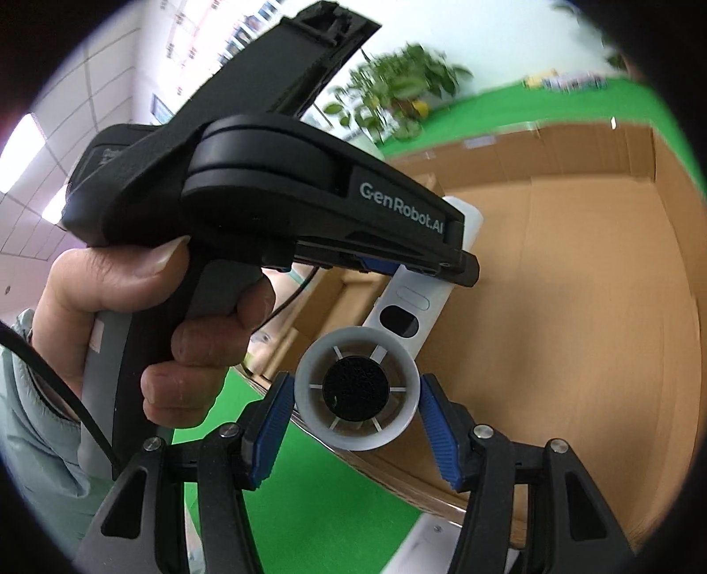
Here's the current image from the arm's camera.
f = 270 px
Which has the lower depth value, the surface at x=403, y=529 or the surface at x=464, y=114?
surface at x=403, y=529
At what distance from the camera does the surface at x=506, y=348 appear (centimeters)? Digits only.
17.1
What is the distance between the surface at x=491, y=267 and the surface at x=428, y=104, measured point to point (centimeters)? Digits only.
94.0
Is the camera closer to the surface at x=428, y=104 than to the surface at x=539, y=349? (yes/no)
No
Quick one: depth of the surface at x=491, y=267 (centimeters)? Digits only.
22.4
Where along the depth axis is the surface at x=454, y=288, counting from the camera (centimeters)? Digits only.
23.5
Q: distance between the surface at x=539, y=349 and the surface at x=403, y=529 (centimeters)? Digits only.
15.1
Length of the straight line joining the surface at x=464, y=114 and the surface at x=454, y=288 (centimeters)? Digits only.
69.3
